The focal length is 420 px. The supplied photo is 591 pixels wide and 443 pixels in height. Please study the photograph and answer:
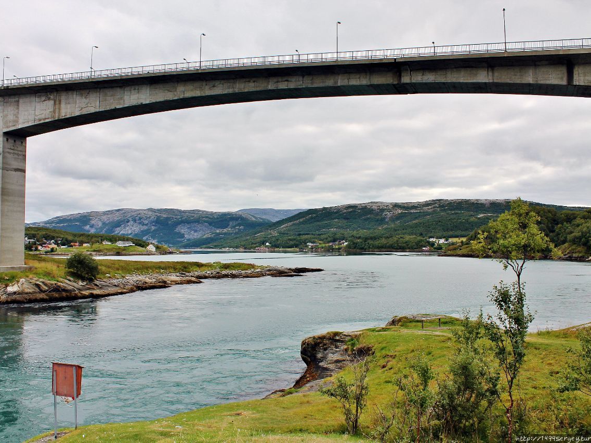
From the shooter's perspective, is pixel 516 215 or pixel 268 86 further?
pixel 268 86

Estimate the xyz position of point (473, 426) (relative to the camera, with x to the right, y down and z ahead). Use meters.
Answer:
(5.42, 6.27, 12.91)

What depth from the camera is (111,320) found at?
42.9 metres

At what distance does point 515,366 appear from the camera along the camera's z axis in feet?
43.9

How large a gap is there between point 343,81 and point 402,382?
2651cm

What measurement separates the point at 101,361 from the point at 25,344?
27.0 ft

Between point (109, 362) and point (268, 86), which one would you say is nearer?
point (109, 362)

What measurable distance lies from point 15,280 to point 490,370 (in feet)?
184

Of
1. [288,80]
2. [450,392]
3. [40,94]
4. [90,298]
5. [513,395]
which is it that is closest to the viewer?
[450,392]

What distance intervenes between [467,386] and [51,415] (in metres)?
17.4

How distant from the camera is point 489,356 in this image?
19288 mm

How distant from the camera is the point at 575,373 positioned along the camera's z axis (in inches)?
485

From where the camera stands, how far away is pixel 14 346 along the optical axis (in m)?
30.5

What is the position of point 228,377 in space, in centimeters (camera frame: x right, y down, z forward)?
(-394, 921, 2469)

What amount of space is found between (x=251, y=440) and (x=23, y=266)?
53.3 metres

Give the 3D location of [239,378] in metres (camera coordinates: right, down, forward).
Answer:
(-3.29, 9.19, 24.41)

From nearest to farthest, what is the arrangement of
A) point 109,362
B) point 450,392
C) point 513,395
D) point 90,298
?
point 450,392 → point 513,395 → point 109,362 → point 90,298

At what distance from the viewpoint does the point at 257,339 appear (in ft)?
115

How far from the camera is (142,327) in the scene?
39.2m

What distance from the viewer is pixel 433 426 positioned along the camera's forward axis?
1293 cm

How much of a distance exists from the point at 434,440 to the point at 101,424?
11830mm

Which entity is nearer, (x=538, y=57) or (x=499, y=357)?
(x=499, y=357)

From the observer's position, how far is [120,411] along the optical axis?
62.6ft
